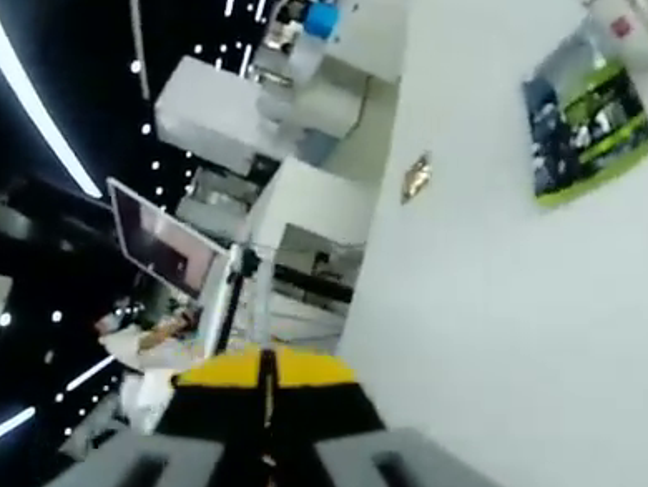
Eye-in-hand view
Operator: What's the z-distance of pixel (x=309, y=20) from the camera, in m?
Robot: 2.5 m
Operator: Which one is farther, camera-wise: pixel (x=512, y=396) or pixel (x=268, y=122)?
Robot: pixel (x=268, y=122)
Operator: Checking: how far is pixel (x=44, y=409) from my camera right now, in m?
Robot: 3.7 m
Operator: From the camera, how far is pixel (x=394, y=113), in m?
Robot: 2.7 m
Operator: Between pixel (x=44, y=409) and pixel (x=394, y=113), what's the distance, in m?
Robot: 6.2 m
